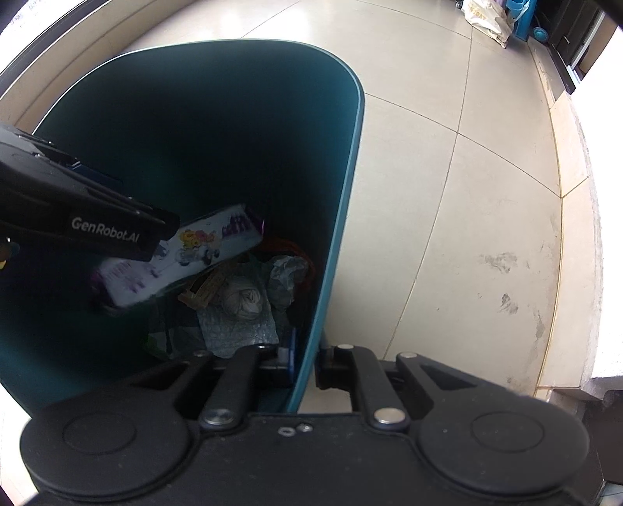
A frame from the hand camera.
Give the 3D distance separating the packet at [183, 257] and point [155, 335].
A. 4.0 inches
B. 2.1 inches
A

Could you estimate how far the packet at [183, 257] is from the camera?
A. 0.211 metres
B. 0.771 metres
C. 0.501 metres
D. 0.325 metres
A

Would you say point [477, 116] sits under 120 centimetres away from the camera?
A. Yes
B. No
A

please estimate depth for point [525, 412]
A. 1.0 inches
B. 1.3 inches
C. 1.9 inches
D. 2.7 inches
C

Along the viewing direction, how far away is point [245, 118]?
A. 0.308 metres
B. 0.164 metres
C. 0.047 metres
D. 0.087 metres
B

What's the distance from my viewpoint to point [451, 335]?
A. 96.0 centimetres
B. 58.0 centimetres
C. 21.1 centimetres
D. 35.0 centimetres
D

